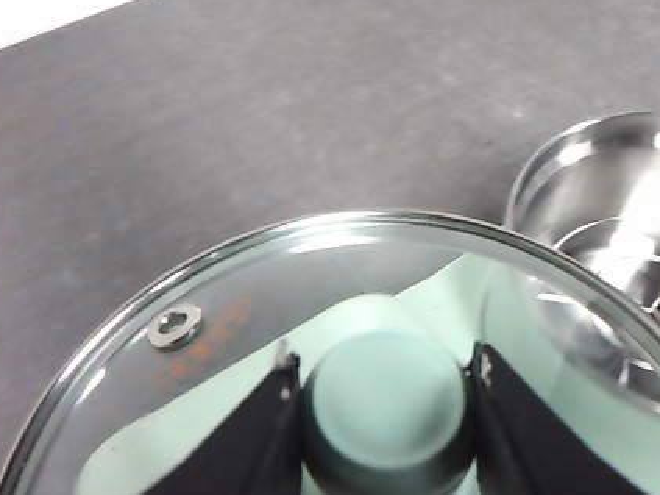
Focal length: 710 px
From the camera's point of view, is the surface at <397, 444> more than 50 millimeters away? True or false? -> True.
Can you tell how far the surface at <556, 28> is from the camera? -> Its depth is about 565 millimeters.
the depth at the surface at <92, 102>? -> I'd say 532 millimeters.
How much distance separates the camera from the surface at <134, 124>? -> About 519 millimeters.
